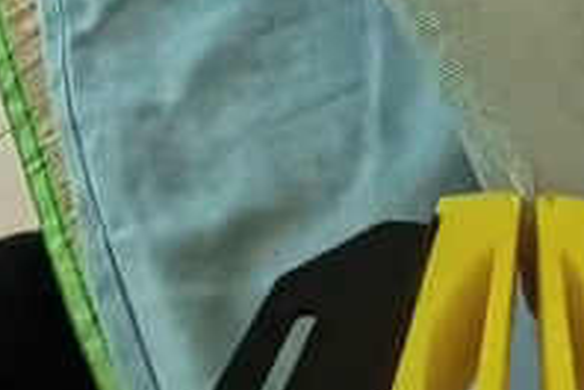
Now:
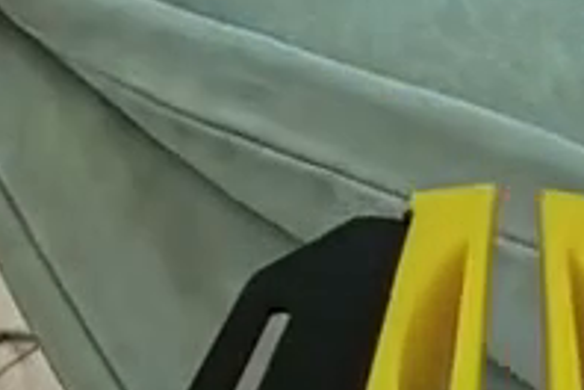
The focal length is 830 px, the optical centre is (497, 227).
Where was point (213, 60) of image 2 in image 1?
out of view
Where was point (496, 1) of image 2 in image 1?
out of view
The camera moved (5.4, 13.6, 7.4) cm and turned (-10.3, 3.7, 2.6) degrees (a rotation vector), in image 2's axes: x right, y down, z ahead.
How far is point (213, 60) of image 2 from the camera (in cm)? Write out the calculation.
In image 1: out of view, so can't triangulate
Estimated depth ≈ 23.1 cm
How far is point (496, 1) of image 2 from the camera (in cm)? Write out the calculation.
In image 1: out of view, so can't triangulate
Estimated depth ≈ 23.1 cm
